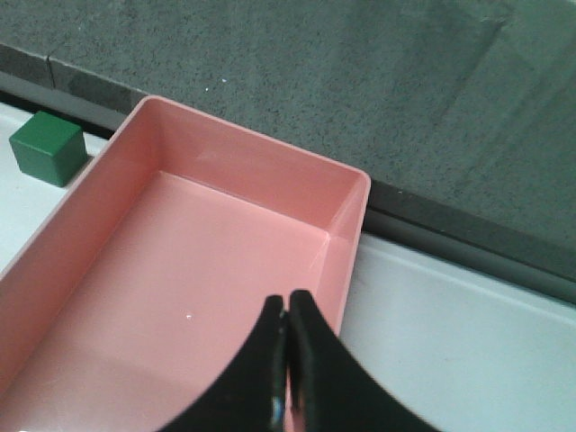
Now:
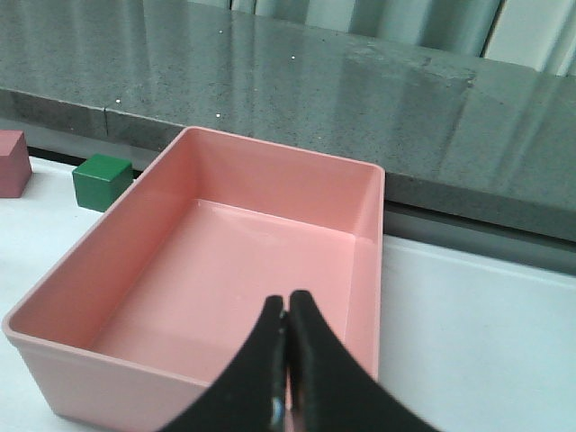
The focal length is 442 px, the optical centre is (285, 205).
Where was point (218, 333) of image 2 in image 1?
[159, 360]
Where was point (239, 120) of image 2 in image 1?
[213, 84]
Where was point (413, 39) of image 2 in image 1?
out of view
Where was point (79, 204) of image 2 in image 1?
[22, 171]
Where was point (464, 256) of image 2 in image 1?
[443, 267]
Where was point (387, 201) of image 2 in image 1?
[369, 206]
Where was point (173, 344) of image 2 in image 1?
[109, 373]
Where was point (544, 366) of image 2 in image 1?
[492, 412]
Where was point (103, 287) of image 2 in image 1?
[30, 315]
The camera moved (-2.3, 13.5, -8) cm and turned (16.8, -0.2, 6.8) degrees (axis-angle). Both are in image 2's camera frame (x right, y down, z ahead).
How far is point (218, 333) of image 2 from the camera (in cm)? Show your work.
In image 1: (159, 360)
Lens distortion: small
With the camera's turn undone = (159, 360) rotated by (-16.8, 0.2, -6.8) degrees = (170, 545)
Parallax in y = 545 − 333 = 212 px
Pixels from centre = 545 − 205 = 340 px
Depth = (focal length × move down − pixels from centre × move ahead) / parallax = (442 × 13.5 − 340 × (-8)) / 212 = (5967 − (-2720)) / 212 = 8687 / 212 = 41.0 cm
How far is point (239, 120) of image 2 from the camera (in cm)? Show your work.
In image 1: (213, 84)
Lens distortion: small
With the camera's turn undone = (213, 84) rotated by (-16.8, 0.2, -6.8) degrees = (211, 225)
Parallax in y = 225 − 120 = 105 px
Pixels from centre = 225 − 205 = 20 px
Depth = (focal length × move down − pixels from centre × move ahead) / parallax = (442 × 13.5 − 20 × (-8)) / 105 = (5967 − (-160)) / 105 = 6127 / 105 = 58.4 cm
